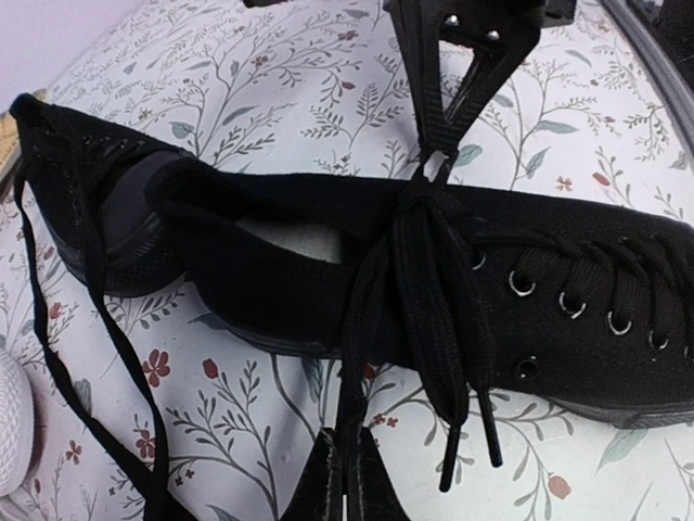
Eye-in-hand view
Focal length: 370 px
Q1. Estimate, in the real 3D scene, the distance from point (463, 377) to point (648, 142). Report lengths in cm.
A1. roughly 21.1 centimetres

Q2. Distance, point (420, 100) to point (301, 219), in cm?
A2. roughly 8.8 centimetres

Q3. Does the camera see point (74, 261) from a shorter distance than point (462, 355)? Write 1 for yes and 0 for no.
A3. 0

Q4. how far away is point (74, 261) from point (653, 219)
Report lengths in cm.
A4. roughly 25.9 centimetres

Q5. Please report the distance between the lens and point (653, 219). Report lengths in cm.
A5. roughly 10.5 centimetres

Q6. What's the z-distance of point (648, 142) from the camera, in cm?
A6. roughly 17.3 centimetres

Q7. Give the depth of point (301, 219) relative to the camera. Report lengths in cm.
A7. roughly 12.3 centimetres

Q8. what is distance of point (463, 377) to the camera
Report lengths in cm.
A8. roughly 8.9 centimetres

